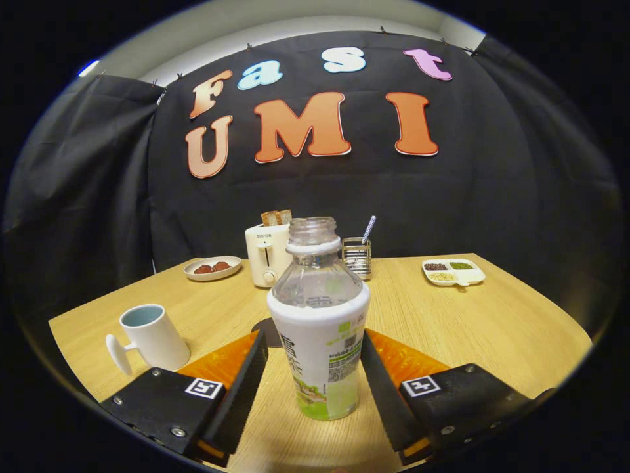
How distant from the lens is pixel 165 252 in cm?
86.0

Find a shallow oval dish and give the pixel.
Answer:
(212, 268)

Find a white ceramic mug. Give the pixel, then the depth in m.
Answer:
(153, 336), 0.174 m

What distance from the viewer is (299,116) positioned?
59.8cm

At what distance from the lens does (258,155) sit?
25.87 inches

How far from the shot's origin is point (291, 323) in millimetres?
97

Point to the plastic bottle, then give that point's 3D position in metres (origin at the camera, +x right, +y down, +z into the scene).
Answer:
(317, 322), at (0.001, 0.046, 0.094)

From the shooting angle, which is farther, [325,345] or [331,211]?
[331,211]

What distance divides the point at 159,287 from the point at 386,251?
2.240ft

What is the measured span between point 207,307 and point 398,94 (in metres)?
0.856

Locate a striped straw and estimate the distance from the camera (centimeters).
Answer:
[369,230], 54.5 centimeters

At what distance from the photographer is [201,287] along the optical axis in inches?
18.01

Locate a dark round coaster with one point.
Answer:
(269, 330)

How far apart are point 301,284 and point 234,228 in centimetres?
69.9

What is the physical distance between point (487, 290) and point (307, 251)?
1.392 feet

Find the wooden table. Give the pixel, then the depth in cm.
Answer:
(478, 328), 21.7 cm

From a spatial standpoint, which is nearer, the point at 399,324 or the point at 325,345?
the point at 325,345

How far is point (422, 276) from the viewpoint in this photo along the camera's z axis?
43.6 centimetres

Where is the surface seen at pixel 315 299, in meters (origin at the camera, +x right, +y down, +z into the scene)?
(0.001, 0.035, 0.099)

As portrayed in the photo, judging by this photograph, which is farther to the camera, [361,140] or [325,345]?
[361,140]

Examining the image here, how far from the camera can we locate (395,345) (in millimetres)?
109

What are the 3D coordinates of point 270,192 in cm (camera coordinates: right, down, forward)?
(-14.6, -16.4, 67.8)

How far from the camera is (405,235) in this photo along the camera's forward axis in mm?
612
